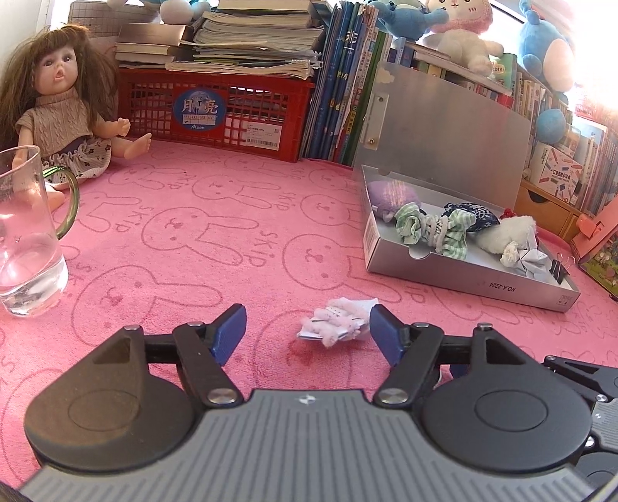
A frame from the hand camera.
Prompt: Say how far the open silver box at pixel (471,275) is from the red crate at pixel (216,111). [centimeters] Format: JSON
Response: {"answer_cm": 45.2}

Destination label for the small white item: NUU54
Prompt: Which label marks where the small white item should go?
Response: The small white item should go to the place labelled NUU54.

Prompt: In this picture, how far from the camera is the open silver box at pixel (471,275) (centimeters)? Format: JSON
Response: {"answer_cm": 24.0}

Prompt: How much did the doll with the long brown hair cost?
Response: I can't tell the doll's price from the photo.

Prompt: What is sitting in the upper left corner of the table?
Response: A doll

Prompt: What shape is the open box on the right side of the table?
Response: Rectangular

